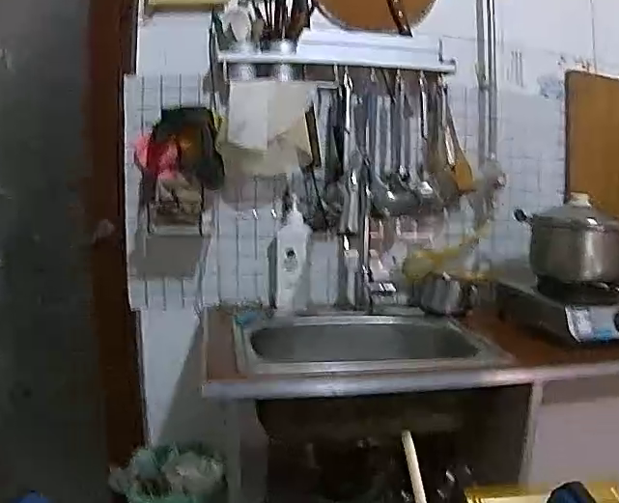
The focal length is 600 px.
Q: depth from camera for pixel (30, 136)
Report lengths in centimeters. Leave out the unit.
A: 141.5
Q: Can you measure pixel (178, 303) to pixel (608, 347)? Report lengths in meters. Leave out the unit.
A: 1.042
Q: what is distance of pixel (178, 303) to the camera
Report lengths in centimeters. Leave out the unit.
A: 150.8
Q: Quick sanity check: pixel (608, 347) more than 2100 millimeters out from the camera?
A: No
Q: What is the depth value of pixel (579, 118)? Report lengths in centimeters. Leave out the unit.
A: 160.9
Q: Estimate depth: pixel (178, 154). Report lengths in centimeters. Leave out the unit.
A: 139.9
